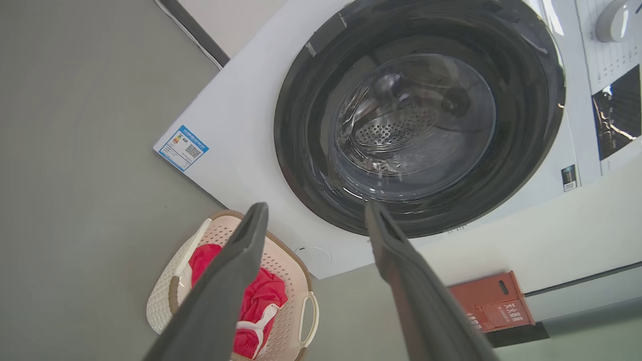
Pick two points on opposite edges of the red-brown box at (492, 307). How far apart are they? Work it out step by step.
True size: about 44.3 cm
Endpoints: (484, 277), (498, 330)
Size in pixels = sqrt((498 - 484)^2 + (330 - 277)^2) = 55 px
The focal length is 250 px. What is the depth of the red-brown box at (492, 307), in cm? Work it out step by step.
Depth = focal length * true size / size in pixels = 250 * 44.3 / 55 = 201.4 cm
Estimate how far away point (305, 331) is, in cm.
55.1
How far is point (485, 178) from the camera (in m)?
0.509
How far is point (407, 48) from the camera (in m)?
0.398
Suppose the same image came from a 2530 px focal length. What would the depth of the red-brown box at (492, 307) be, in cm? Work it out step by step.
Depth = focal length * true size / size in pixels = 2530 * 44.3 / 55 = 2037.8 cm
